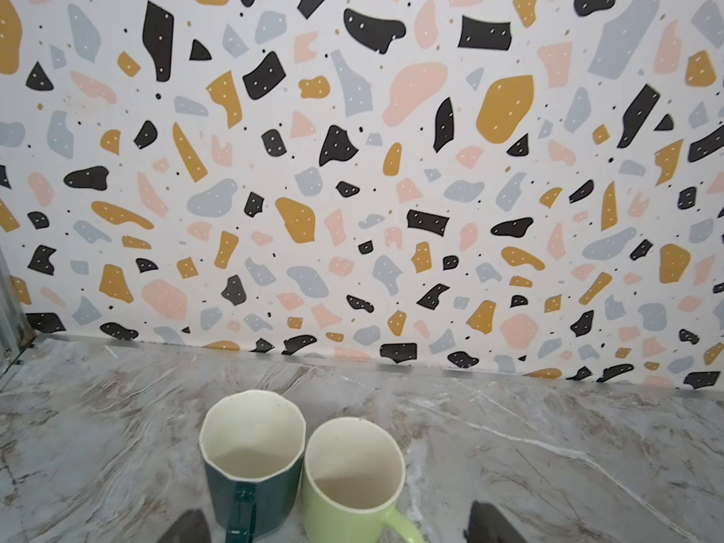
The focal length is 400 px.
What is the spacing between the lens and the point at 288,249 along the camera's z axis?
50.2cm

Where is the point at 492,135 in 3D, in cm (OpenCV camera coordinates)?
(14.4, -13.8, 46.2)

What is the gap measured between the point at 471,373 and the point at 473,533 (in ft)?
1.782

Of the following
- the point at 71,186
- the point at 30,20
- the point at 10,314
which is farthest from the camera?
the point at 10,314

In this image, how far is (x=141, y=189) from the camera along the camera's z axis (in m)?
0.446

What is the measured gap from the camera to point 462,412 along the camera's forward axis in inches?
20.34

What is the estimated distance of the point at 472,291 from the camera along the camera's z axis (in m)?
0.557

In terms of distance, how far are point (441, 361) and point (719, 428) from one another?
1.302 ft

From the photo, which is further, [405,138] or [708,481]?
[708,481]

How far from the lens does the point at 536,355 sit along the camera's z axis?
0.619 m

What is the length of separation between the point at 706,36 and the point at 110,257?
68.9 centimetres

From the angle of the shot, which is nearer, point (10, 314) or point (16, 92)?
point (16, 92)

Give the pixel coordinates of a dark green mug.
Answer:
(251, 471)

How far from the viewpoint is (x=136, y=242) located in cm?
47.6

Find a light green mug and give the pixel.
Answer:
(348,503)

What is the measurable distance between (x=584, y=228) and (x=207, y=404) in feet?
1.677

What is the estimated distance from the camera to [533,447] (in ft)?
1.607

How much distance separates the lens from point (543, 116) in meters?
0.458

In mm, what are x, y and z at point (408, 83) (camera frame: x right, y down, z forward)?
(46, -178, 428)
